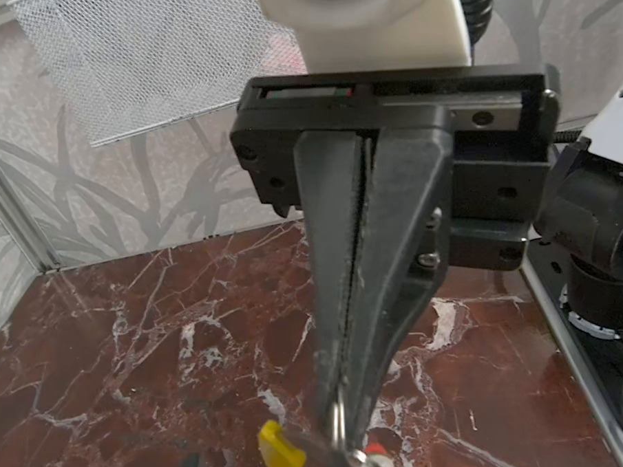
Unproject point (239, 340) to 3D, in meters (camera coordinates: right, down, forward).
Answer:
(-0.084, 0.113, 0.526)

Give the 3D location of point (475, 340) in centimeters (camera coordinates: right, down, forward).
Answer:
(15.0, 9.2, 45.5)

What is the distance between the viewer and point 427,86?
15.0 cm

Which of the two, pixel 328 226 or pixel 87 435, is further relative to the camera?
pixel 87 435

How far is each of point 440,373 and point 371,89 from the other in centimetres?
34.1

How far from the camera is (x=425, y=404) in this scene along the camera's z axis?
418mm

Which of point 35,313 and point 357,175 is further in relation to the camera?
point 35,313

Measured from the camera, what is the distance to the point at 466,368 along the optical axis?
0.44 metres

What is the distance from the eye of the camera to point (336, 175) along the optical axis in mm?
138

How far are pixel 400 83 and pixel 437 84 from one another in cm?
1.1

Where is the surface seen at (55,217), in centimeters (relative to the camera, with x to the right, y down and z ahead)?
(-45.1, -2.7, 76.9)

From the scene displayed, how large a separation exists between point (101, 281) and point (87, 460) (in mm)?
288

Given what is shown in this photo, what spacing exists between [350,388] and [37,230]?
0.82 meters

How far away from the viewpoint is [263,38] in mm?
561

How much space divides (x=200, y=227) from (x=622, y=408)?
1.985ft

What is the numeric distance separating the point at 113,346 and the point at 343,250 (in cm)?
52.6

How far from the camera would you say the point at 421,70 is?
0.15m

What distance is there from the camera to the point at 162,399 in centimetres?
48.9

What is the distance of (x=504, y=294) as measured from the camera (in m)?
0.49

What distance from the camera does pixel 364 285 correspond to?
126mm

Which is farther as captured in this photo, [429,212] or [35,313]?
[35,313]

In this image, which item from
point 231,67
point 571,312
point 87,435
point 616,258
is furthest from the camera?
point 231,67

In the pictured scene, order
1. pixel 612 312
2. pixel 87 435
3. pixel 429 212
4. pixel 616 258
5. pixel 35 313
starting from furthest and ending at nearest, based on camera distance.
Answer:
pixel 35 313
pixel 87 435
pixel 612 312
pixel 616 258
pixel 429 212
